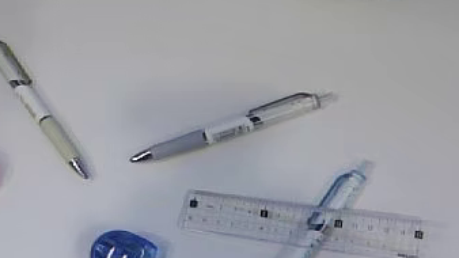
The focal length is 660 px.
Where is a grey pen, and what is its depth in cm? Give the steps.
Pixel: (292, 106)
Opposite edges: (132, 161), (329, 93)
Size in the image = √((329 - 132)² + (161 - 93)²) = 208 px
Physical size ≈ 14.7 cm
Depth = focal length · physical size / size in the image = 660 · 14.7 / 208 = 46.6 cm
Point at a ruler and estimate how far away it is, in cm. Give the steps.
Pixel: (380, 235)
Opposite edges: (182, 207), (426, 241)
Size in the image = √((426 - 182)² + (241 - 207)²) = 246 px
Physical size ≈ 16.2 cm
Depth = focal length · physical size / size in the image = 660 · 16.2 / 246 = 43.5 cm
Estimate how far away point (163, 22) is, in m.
0.502
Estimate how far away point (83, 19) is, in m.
0.509
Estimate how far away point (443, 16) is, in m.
0.481
